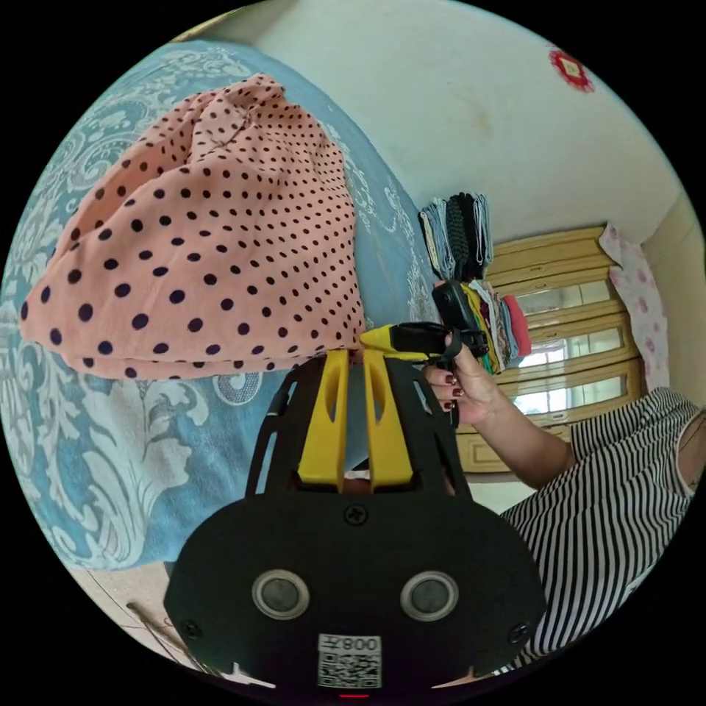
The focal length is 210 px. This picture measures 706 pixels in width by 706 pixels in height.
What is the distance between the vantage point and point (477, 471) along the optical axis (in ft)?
6.400

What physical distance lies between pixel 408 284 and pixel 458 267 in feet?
2.626

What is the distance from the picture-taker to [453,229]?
1135 millimetres

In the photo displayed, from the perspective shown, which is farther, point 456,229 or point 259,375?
point 456,229

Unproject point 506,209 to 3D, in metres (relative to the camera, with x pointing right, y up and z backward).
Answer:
(1.393, 1.383, -1.277)

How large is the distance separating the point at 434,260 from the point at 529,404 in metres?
1.823

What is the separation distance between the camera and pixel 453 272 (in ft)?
4.124

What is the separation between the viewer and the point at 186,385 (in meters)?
0.138

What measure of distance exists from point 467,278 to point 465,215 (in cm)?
44.9

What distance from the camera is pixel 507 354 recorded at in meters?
0.965

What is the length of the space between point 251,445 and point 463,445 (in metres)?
2.492

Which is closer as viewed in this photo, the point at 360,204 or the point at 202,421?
the point at 202,421

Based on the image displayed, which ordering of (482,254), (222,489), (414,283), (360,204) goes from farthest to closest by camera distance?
(482,254)
(414,283)
(360,204)
(222,489)

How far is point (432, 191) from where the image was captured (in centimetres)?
119.1

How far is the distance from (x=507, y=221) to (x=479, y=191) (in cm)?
61.7

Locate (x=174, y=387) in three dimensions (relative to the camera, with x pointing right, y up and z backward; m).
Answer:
(-0.147, -0.023, -0.129)

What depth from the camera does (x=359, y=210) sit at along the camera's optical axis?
1.544ft

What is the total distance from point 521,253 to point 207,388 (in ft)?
8.956

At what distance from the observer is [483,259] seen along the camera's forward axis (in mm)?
1093

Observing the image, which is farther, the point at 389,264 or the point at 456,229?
the point at 456,229

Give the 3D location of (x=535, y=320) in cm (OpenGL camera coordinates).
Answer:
(192.1, 42.1, -166.5)

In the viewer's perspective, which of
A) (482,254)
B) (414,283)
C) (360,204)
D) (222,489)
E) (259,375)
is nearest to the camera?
(222,489)

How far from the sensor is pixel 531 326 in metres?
1.702
